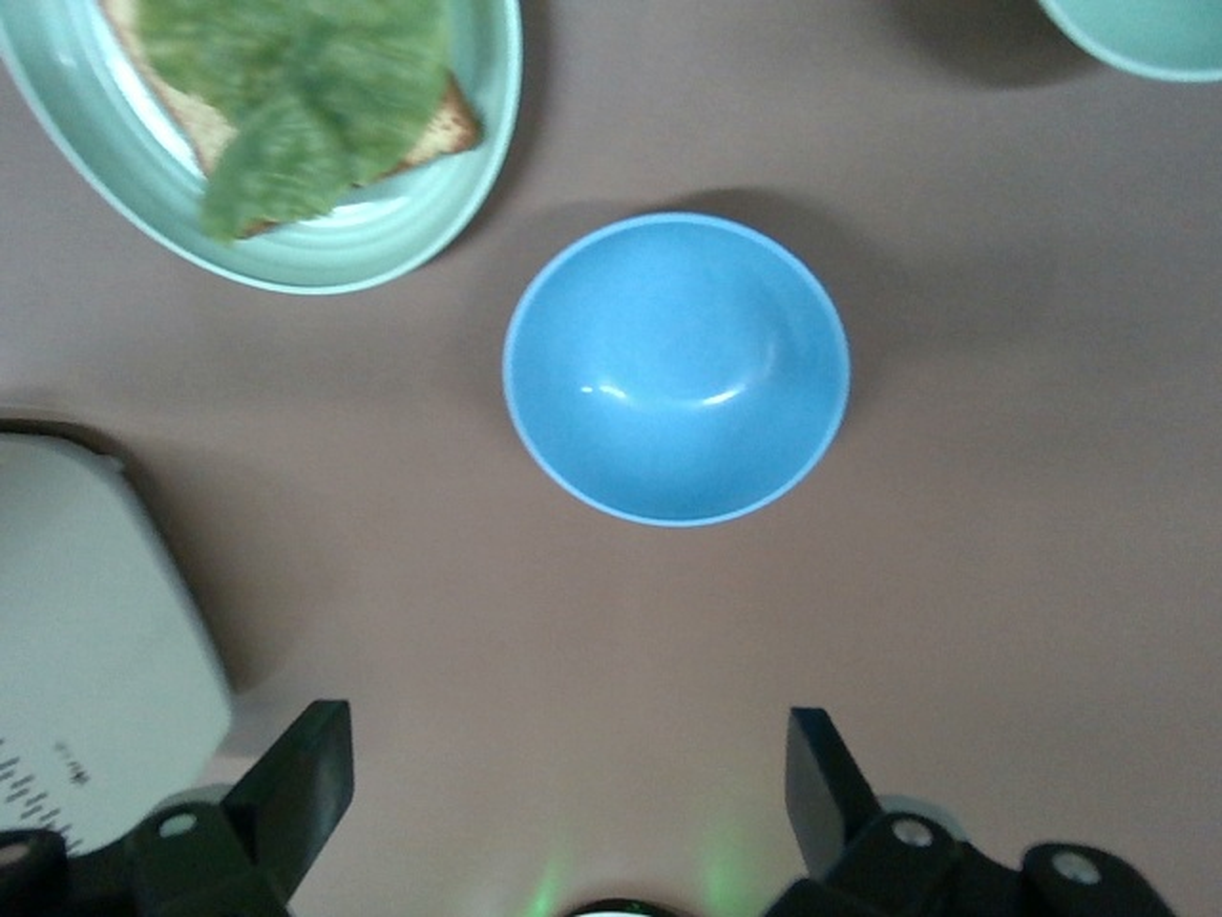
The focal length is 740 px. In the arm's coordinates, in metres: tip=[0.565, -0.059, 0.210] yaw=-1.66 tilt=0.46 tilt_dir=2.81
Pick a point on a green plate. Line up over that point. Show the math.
Green plate: at (79, 81)
Where the gripper would land: (642, 381)
Offset right in the image ~ -0.222 m
Offset up in the image ~ 0.125 m
Image right, in the arm's axes = (cos(yaw), sin(yaw)) = (cos(-1.66), sin(-1.66)) = (-0.089, -0.996)
Image up, in the arm's axes = (-sin(yaw), cos(yaw)) = (0.996, -0.089)
Move = offset right * image right + offset up * image up = -0.222 * (-0.089, -0.996) + 0.125 * (0.996, -0.089) = (0.144, 0.210) m
Goal = tip + move = (0.565, -0.059) + (0.144, 0.210) = (0.709, 0.151) m
Distance to move = sqrt(0.144**2 + 0.210**2) = 0.255 m
Already lined up (within 0.02 m)? 0.255 >= 0.02, so no
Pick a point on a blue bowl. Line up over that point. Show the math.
Blue bowl: at (676, 352)
Where the gripper would land: (642, 381)
Offset right in the image ~ 0.015 m
Offset up in the image ~ 0.014 m
Image right, in the arm's axes = (cos(yaw), sin(yaw)) = (cos(-1.66), sin(-1.66)) = (-0.089, -0.996)
Image up, in the arm's axes = (-sin(yaw), cos(yaw)) = (0.996, -0.089)
Move = offset right * image right + offset up * image up = 0.015 * (-0.089, -0.996) + 0.014 * (0.996, -0.089) = (0.013, -0.016) m
Goal = tip + move = (0.565, -0.059) + (0.013, -0.016) = (0.578, -0.075) m
Distance to move = sqrt(0.013**2 + (-0.016)**2) = 0.021 m
Already lined up (within 0.02 m)? 0.021 >= 0.02, so no
